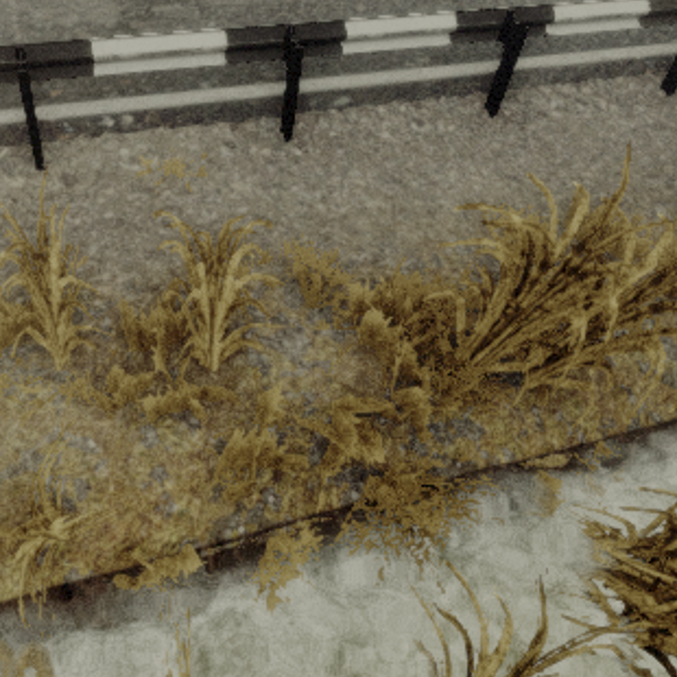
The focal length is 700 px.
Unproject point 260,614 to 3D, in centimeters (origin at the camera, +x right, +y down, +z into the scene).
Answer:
(-45, 145, 402)

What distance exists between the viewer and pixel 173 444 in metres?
3.99

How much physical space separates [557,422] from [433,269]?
1289mm

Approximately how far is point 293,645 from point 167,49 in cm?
403

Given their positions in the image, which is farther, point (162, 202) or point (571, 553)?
point (162, 202)

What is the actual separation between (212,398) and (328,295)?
1144 mm

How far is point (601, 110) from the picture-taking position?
6.74m

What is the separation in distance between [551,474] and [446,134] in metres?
3.06

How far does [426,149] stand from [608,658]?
3.79 meters

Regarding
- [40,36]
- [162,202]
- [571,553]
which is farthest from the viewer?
[40,36]

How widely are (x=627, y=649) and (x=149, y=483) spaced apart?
2939 millimetres

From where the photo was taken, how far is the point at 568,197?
19.2ft

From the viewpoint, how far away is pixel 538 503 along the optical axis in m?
4.50

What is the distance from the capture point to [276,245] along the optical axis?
5.01m

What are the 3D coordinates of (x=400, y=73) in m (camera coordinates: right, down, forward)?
(0.57, -2.52, 6.39)

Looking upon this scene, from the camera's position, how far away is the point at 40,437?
385cm

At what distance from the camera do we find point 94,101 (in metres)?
5.46

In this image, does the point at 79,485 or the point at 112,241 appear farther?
the point at 112,241

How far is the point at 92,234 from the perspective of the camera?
189 inches

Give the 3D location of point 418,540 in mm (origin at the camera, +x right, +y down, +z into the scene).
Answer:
(423, 1110, 4308)

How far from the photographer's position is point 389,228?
17.4ft

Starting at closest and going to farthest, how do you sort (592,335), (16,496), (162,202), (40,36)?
(16,496)
(592,335)
(162,202)
(40,36)

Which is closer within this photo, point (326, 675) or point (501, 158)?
point (326, 675)
